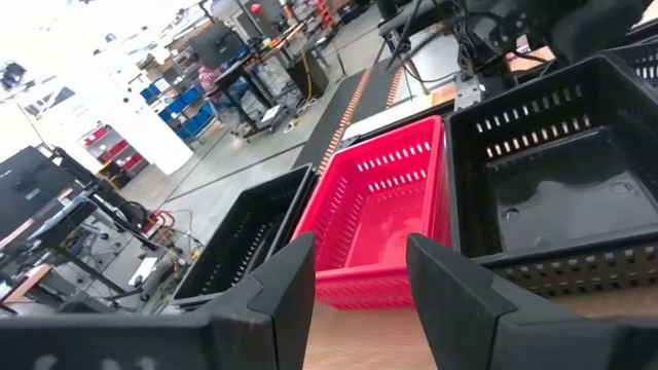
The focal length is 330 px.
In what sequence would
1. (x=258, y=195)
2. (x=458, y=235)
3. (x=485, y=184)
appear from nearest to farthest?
(x=458, y=235)
(x=485, y=184)
(x=258, y=195)

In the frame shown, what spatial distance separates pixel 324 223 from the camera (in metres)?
0.290

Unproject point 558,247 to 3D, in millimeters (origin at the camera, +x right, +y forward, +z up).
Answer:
(104, 151, -27)

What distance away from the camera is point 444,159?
25.9 centimetres

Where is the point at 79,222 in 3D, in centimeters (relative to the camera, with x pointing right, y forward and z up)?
(-203.2, 265.4, -27.8)

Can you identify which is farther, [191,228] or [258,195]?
[191,228]

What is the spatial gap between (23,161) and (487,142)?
3.224 meters

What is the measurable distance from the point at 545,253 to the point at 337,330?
0.158 meters

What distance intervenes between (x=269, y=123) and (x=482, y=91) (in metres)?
3.661

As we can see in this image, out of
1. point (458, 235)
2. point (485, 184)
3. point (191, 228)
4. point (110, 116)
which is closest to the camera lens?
point (458, 235)

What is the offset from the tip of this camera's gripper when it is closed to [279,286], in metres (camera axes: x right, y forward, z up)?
(-0.021, -0.041, -0.001)

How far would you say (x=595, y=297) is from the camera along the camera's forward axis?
0.558ft

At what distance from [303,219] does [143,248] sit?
358.9 centimetres

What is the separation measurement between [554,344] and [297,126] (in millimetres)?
3799

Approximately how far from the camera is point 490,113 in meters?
0.262

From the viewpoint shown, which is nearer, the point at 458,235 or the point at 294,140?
the point at 458,235

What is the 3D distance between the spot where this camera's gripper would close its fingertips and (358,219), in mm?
214

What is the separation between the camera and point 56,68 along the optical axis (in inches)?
154.68

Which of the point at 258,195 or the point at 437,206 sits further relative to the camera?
the point at 258,195

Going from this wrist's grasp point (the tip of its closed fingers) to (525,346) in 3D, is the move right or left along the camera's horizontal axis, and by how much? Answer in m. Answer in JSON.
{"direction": "right", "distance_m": 0.020}

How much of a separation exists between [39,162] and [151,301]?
4.430 ft

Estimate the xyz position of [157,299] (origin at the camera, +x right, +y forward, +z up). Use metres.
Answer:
(-1.372, 2.605, -0.879)

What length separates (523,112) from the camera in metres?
0.255

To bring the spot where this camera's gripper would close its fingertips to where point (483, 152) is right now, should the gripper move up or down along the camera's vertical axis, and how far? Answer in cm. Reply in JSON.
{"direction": "up", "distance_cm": 4.9}

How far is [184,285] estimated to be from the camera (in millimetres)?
308

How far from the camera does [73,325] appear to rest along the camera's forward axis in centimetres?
3.5

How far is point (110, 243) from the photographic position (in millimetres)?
3610
